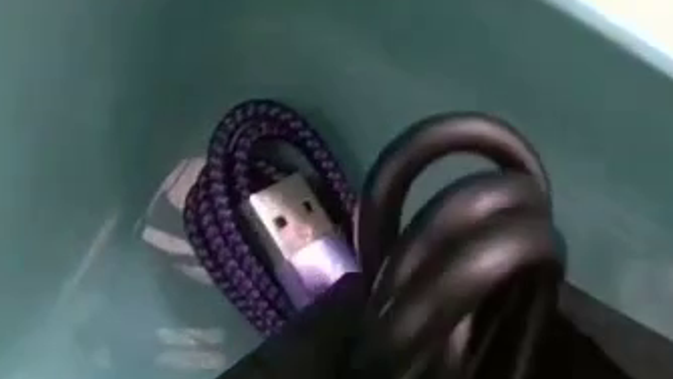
1. Quick one: is the teal bin located at (9,301) leftward of the tool tip?
Yes
